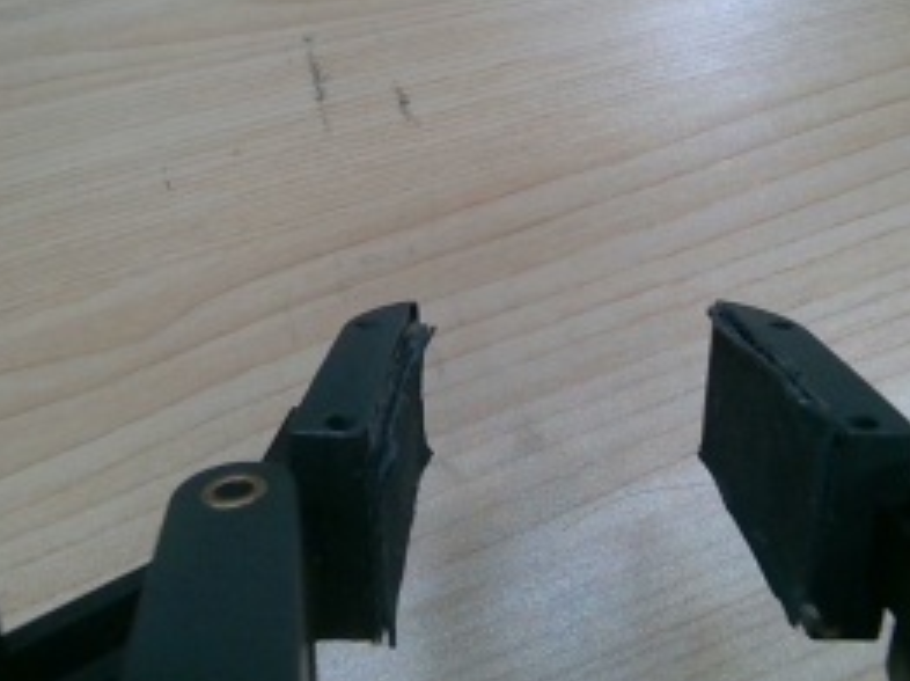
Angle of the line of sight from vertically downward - 32 degrees
